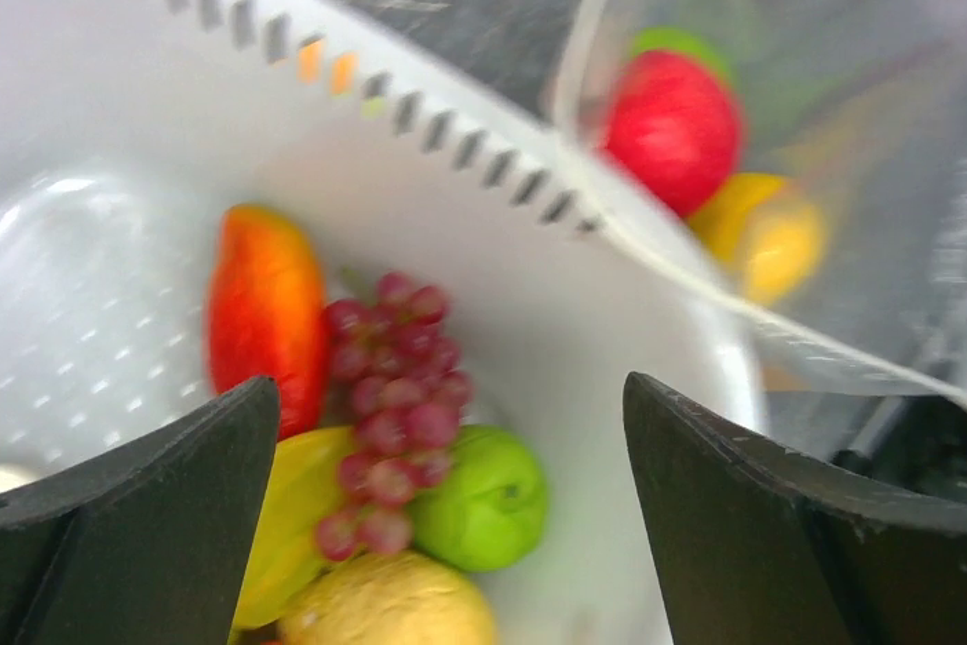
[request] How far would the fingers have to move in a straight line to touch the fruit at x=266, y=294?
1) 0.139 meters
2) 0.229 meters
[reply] 1
